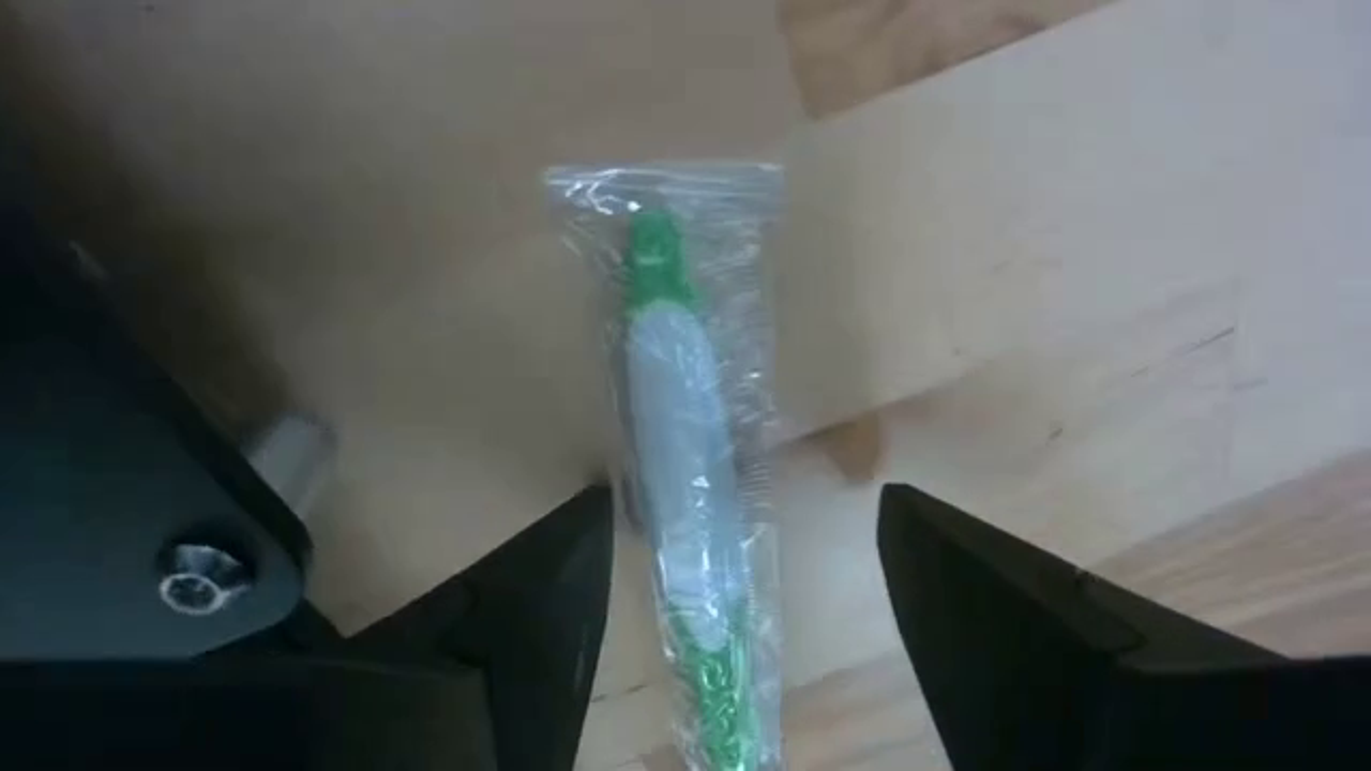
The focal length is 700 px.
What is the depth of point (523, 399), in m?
0.097
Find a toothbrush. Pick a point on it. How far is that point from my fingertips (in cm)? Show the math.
Where the fingertips would meet: pixel (754, 513), depth: about 11.0 cm
Toothbrush: pixel (682, 442), depth: about 9.5 cm
Forward = object depth - fingertip depth = 9.5 - 11.0 = -1.5 cm
Right of the fingertips: about -1.1 cm
Down from the fingertips: about -1.2 cm
Total distance = sqrt(forward^2 + right^2 + down^2) = sqrt((-1.5)^2 + (-1.1)^2 + (-1.2)^2) = 2.2 cm
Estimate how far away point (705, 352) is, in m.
0.091
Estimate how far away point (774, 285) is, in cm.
9.0
